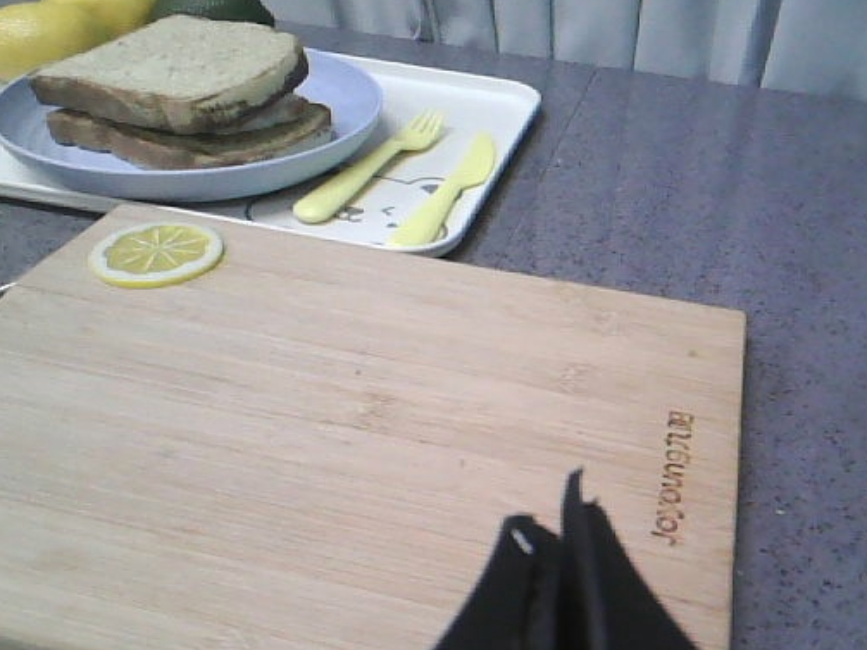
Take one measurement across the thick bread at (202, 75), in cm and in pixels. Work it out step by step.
Physical size ≈ 14.1 cm
Edges: (65, 59), (294, 87)
Size in pixels = sqrt((294 - 65)^2 + (87 - 59)^2) = 231 px
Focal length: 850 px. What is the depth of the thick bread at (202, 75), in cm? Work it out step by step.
Distance from the camera = focal length * physical size / size in pixels = 850 * 14.1 / 231 = 51.9 cm
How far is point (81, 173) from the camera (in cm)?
45.0
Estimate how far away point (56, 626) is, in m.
0.253
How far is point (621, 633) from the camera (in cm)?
8.2
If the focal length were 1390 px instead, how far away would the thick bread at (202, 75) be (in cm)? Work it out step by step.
Distance from the camera = focal length * physical size / size in pixels = 1390 * 14.1 / 231 = 84.8 cm
